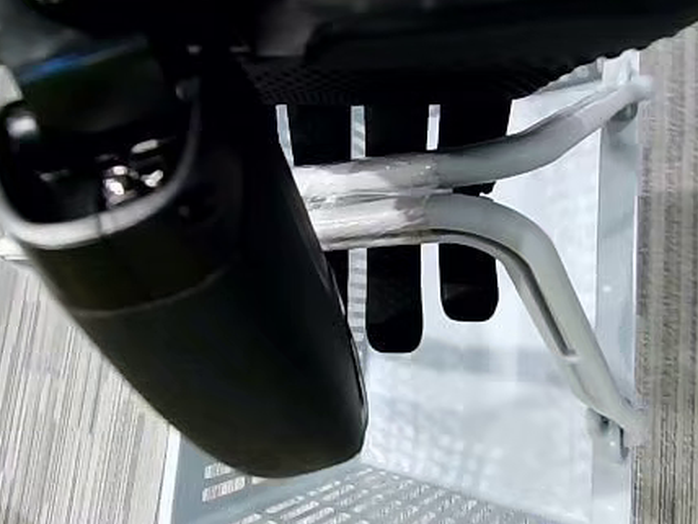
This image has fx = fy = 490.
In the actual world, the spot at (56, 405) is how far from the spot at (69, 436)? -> Approximately 0.14m
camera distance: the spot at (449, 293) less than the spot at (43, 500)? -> Yes
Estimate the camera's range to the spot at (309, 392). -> Approximately 0.07m
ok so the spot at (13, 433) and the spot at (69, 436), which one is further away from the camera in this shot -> The spot at (13, 433)
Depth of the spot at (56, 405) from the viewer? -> Approximately 1.54m
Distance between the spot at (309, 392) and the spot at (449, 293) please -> Approximately 0.08m
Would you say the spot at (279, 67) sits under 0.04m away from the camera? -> No
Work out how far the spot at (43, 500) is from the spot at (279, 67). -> Approximately 1.83m
